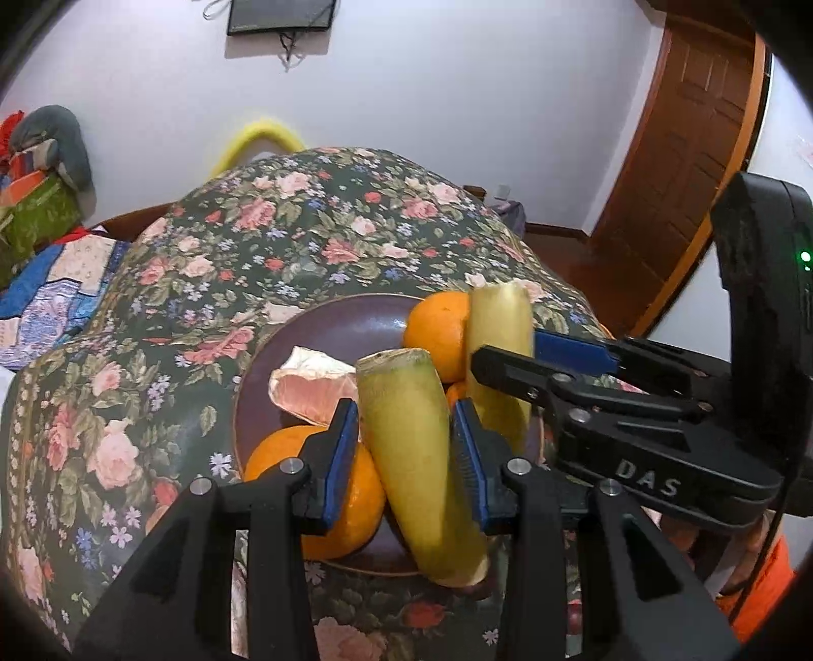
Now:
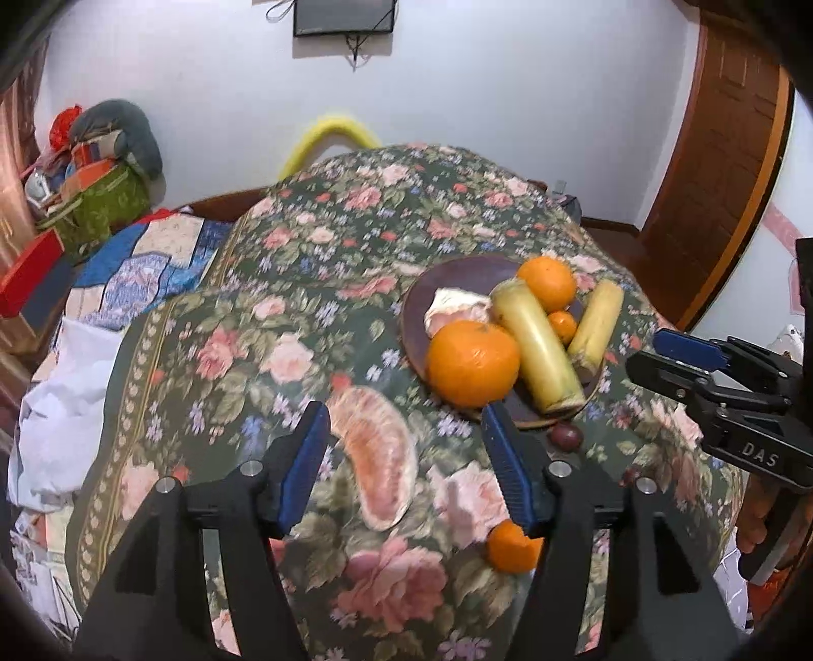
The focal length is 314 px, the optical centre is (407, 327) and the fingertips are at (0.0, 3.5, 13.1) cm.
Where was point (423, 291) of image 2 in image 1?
[271, 358]
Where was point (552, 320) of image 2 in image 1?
[450, 394]
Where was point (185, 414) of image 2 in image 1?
[44, 503]
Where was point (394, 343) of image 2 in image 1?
[226, 441]
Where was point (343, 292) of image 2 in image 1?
[190, 353]
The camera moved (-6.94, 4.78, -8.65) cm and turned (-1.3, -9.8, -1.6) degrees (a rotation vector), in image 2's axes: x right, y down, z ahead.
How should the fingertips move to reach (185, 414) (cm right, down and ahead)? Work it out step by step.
Match in image 1: (44, 503)
Lens distortion: too large to triangulate
Estimated depth ≈ 20.2 cm
Right of the camera ≈ -18.2 cm
Down from the camera ≈ 7.1 cm
From the fingertips = (right, down, depth) - fingertips = (-18.2, 7.1, 20.2) - (0.0, 3.5, 13.1) = (-18.2, 3.6, 7.1) cm
Is that point where the fingertips would close? no
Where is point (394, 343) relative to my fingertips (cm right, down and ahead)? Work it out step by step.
Match in image 1: (226, 441)
Lens distortion: too large to triangulate
Estimated depth ≈ 25.5 cm
Right of the camera = (x - centre x) · depth / focal length = (394 - 407) · 25.5 / 314 = -1.1 cm
Down from the camera = (y - centre y) · depth / focal length = (343 - 327) · 25.5 / 314 = 1.3 cm
From the fingertips = (right, down, depth) - fingertips = (-1.1, 1.3, 25.5) - (0.0, 3.5, 13.1) = (-1.1, -2.2, 12.4) cm
Is that point where the fingertips would close? no
